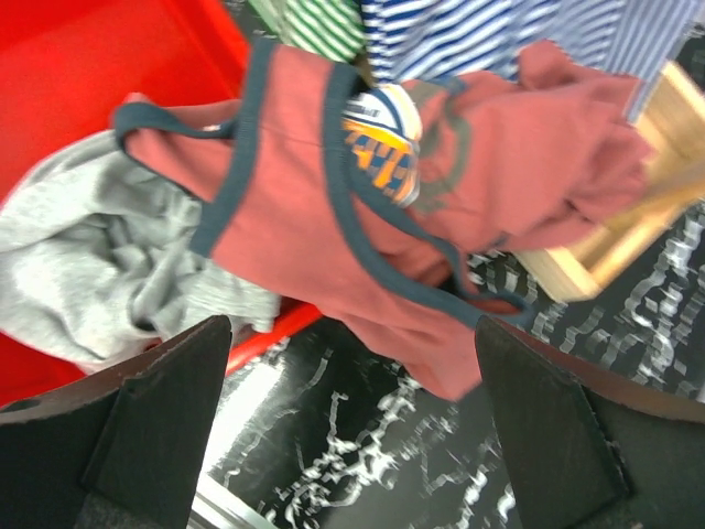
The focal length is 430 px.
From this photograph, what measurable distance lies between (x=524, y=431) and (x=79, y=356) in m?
0.32

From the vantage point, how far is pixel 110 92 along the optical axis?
394 millimetres

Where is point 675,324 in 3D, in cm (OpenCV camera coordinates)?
(33.3, 5.8, 44.5)

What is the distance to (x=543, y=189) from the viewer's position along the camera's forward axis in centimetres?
29.8

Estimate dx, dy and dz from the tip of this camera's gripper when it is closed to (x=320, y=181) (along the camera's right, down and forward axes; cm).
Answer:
(-2.3, -7.7, 13.5)

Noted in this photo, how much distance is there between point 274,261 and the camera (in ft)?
0.93

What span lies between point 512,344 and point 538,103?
0.23 m

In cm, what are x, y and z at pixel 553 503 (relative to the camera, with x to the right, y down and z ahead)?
(4.2, 5.0, 9.2)

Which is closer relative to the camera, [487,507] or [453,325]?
[453,325]

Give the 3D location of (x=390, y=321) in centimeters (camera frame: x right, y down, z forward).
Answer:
(2.4, 3.6, 30.3)

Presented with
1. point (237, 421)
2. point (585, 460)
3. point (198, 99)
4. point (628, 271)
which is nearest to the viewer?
point (585, 460)

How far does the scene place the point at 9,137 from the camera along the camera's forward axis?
376 mm

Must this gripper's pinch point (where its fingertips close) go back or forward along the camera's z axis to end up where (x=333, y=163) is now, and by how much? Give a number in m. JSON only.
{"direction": "forward", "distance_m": 0.134}

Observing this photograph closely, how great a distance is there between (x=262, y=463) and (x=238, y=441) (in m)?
0.03

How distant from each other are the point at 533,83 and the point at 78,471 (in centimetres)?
35.2

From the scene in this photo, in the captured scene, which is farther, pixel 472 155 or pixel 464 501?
pixel 464 501

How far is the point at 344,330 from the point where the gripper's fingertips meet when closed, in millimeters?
253

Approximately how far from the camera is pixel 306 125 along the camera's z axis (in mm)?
283

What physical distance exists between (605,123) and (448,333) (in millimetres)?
179

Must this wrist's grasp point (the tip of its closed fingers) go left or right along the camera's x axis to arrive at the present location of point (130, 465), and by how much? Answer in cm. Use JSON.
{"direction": "left", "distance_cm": 4.3}

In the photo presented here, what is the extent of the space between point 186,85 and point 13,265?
21.4 centimetres

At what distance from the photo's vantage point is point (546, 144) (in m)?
0.29

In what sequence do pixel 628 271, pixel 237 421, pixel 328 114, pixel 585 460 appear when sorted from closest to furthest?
pixel 585 460 → pixel 328 114 → pixel 237 421 → pixel 628 271

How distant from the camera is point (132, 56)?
0.40m

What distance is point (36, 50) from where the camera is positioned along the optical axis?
1.279ft

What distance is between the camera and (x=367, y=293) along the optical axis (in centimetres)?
30.4

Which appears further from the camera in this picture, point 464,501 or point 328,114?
point 464,501
